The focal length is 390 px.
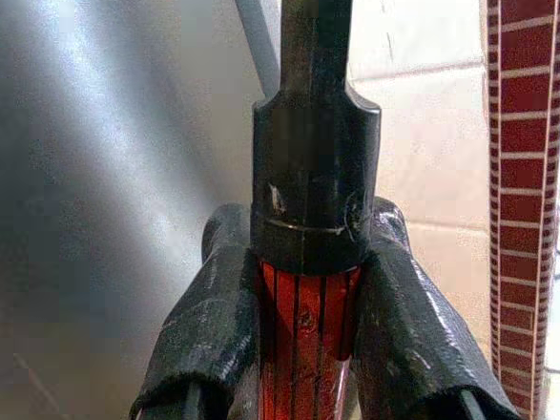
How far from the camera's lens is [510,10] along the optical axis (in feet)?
1.30

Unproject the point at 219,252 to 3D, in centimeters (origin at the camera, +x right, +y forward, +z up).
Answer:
(-1.2, 7.8, -0.9)

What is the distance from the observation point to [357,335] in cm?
7.8

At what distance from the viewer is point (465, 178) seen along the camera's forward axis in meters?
0.53

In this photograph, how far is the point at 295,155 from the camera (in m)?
0.06

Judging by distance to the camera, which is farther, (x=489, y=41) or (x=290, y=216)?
(x=489, y=41)

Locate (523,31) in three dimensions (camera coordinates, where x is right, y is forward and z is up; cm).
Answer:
(24.8, 40.0, 18.3)

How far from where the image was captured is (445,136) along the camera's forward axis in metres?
0.52

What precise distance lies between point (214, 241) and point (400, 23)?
0.48m

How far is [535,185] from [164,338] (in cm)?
53.3

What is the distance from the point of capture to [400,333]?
61 millimetres

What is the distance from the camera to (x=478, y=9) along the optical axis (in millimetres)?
415

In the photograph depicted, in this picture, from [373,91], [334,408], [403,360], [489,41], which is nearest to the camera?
[403,360]

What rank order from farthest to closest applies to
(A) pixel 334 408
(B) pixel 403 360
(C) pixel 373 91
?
(C) pixel 373 91, (A) pixel 334 408, (B) pixel 403 360

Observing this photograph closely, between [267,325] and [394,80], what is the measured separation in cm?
50.8

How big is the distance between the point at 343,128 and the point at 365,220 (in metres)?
0.02

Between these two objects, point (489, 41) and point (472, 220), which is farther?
point (472, 220)

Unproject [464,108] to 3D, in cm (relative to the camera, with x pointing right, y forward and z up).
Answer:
(22.6, 48.0, 12.5)

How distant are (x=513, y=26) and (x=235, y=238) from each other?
1.478 feet

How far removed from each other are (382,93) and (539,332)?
17.09 inches

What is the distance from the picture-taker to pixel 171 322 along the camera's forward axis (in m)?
0.06

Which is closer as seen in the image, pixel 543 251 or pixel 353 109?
pixel 353 109

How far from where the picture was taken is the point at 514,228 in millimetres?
523
